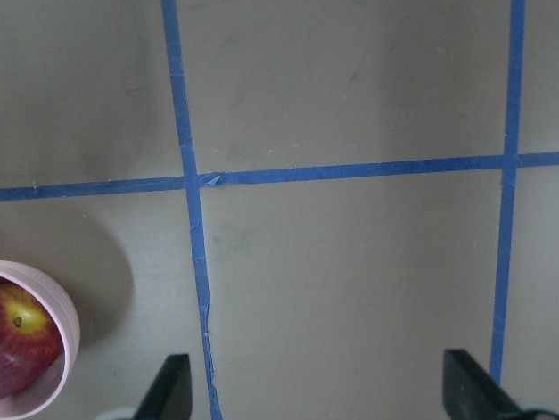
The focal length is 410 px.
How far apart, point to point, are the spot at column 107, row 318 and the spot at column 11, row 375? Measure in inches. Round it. 3 inches
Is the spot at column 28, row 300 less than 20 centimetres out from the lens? no
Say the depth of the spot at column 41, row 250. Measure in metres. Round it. 0.32 metres
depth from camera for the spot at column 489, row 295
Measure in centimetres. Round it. 32 centimetres
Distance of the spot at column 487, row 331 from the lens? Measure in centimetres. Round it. 33 centimetres
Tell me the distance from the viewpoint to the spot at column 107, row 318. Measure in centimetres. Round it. 33 centimetres
